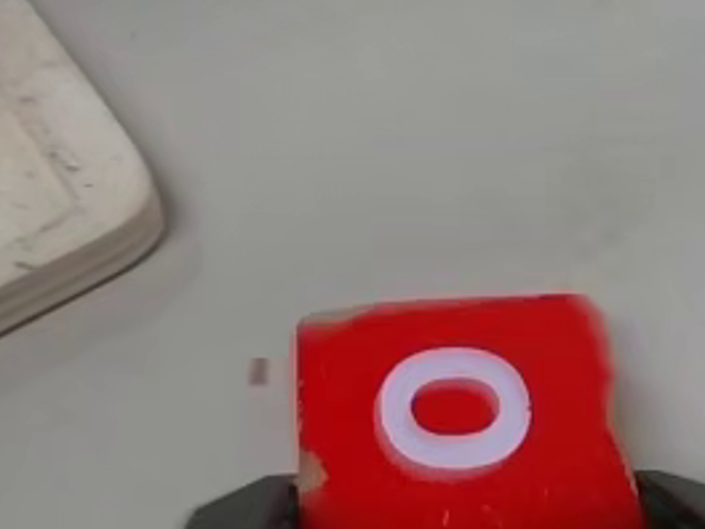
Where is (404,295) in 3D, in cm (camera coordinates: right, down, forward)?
(0.6, 0.4, 11.5)

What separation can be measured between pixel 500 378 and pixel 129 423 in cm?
3.9

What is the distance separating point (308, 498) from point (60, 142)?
2.31 inches

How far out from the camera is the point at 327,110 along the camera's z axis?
13.2 cm

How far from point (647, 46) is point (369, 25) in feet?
0.115

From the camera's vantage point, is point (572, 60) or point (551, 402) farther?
point (572, 60)

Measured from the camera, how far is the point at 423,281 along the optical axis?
0.116 metres

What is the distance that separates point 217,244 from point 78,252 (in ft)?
0.050

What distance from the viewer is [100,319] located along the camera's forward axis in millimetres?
114

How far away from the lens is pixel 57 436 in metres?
0.107

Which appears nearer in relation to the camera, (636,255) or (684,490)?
(684,490)

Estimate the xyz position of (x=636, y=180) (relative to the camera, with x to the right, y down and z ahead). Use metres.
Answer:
(0.033, -0.009, 0.123)

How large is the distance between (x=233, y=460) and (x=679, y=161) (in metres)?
0.062

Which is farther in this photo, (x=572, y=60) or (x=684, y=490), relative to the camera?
(x=572, y=60)

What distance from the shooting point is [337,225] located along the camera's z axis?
12.1cm

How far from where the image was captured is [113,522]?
10.1 centimetres

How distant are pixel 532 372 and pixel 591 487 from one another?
0.041 feet

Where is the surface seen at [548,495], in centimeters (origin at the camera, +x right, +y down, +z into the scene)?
(1.7, 2.0, 8.9)

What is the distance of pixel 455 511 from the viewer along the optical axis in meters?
0.088

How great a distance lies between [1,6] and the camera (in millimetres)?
143

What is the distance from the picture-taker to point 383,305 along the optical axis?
115 millimetres
